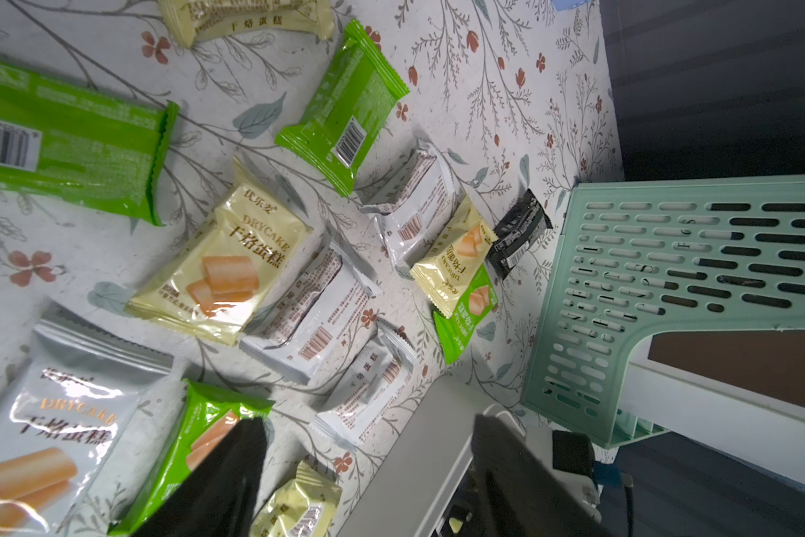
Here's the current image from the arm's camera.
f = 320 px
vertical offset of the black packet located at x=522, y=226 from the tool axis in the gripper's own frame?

The up/down offset of the black packet located at x=522, y=226 from the tool axis, in the end effector's frame, is 2.6 cm down.

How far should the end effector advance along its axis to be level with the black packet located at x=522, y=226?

About 21.8 cm along the axis.

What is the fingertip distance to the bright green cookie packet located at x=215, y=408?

10.8 cm away.

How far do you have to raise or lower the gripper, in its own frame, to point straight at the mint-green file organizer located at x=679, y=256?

In the gripper's own frame, the vertical correction needed to align with the mint-green file organizer located at x=679, y=256 is 4.9 cm down.

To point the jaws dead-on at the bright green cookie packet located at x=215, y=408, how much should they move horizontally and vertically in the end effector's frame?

Go 7.8 cm to the left and 5.5 cm down.

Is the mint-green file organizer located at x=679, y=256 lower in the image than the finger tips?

No.

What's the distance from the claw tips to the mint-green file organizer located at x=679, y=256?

About 36.9 cm straight-line.

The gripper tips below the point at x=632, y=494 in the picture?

No.

